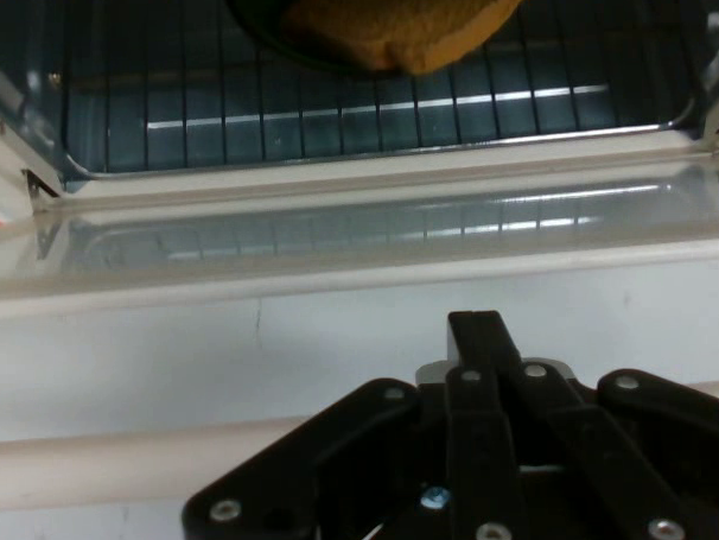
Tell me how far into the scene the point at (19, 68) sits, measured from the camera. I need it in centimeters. 39.3
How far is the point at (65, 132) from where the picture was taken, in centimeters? 45.0
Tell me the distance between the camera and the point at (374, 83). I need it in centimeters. 49.1
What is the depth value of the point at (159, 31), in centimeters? 50.6
